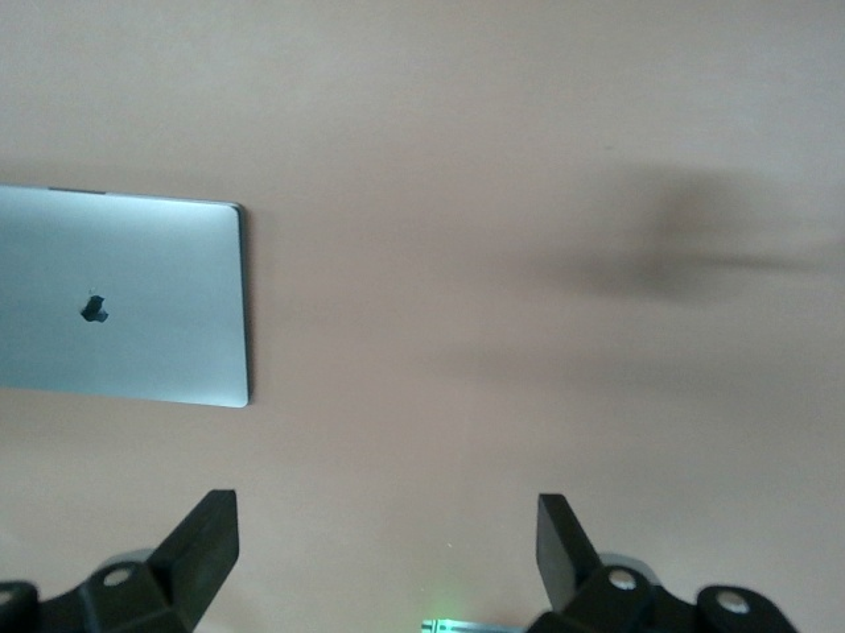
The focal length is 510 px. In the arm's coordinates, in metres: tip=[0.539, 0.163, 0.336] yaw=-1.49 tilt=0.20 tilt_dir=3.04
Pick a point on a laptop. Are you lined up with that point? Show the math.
Laptop: at (122, 286)
Where the gripper would land: (423, 269)
Offset right in the picture ≈ -0.293 m
Offset up in the picture ≈ -0.013 m
Picture right, in the arm's axes = (cos(yaw), sin(yaw)) = (cos(-1.49), sin(-1.49)) = (0.081, -0.997)
Picture up, in the arm's axes = (-sin(yaw), cos(yaw)) = (0.997, 0.081)
Move = offset right × picture right + offset up × picture up = -0.293 × (0.081, -0.997) + (-0.013) × (0.997, 0.081) = (-0.037, 0.291) m
Goal = tip + move = (0.539, 0.163) + (-0.037, 0.291) = (0.502, 0.454) m
Length of the move = √((-0.037)² + 0.291²) = 0.293 m
Lined up (within 0.02 m)? 0.293 ≥ 0.02, so no
